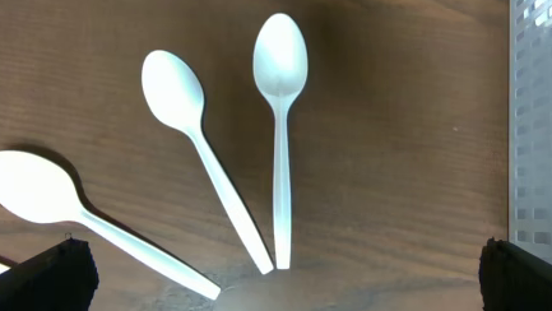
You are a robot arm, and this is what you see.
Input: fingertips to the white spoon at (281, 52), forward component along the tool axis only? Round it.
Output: 20 cm
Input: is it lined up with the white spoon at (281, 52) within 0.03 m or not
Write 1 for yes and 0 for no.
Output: 1
